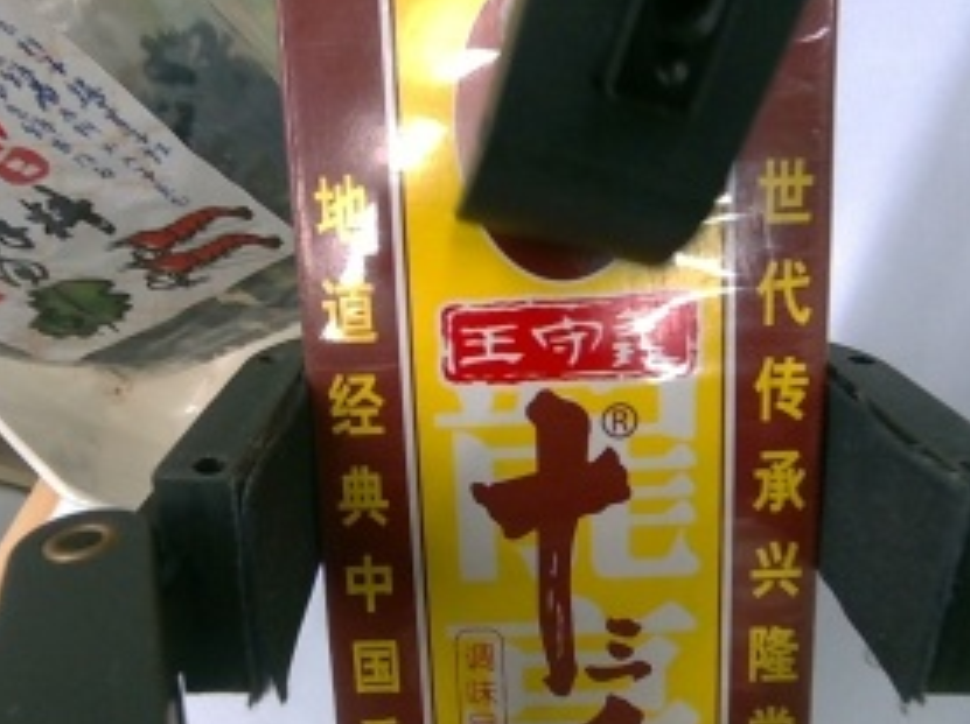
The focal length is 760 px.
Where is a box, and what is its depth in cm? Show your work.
Pixel: (565, 393)
Opposite edges: (306, 346), (824, 346)
Size in pixels = 824 − 306 = 518 px
True size ≈ 5.2 cm
Depth = focal length × true size / size in pixels = 760 × 5.2 / 518 = 7.6 cm
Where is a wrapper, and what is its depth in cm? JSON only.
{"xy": [12, 169], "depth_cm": 19.4}
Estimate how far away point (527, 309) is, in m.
0.075
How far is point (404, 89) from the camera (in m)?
0.072
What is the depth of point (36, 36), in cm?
17.2
